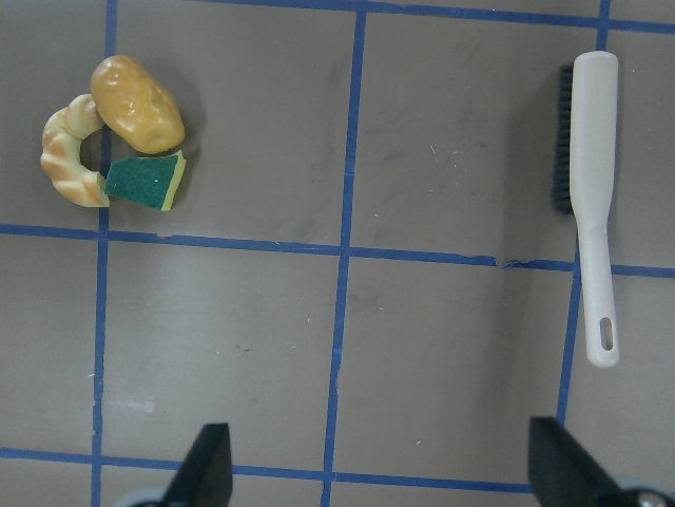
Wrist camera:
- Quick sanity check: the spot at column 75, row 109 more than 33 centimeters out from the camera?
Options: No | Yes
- Yes
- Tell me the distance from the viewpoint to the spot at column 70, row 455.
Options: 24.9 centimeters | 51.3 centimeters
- 51.3 centimeters
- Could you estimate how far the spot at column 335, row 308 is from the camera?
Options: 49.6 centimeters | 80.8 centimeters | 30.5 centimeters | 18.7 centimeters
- 49.6 centimeters
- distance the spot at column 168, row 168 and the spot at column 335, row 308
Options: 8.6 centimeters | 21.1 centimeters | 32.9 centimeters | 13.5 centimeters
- 21.1 centimeters
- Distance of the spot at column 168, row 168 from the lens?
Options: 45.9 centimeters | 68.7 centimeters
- 45.9 centimeters
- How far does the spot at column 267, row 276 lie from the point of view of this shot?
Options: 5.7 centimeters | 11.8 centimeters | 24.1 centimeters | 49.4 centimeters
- 49.4 centimeters
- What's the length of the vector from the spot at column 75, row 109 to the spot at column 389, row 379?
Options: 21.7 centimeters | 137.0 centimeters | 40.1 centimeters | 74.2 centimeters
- 40.1 centimeters
